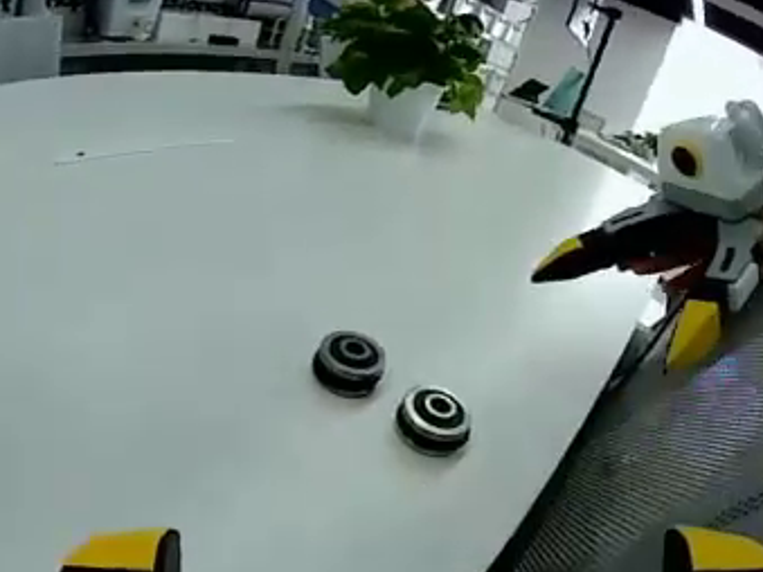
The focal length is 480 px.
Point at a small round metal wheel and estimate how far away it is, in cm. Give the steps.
Pixel: (433, 422)
Endpoints: (397, 422), (469, 422)
Size in the image = 469 - 397 = 72 px
True size ≈ 4.2 cm
Distance = focal length × true size / size in the image = 480 × 4.2 / 72 = 28.0 cm
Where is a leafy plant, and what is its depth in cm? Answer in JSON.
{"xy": [401, 46], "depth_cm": 81.2}
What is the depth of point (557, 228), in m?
0.75
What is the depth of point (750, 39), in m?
3.88
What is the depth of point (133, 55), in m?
1.86
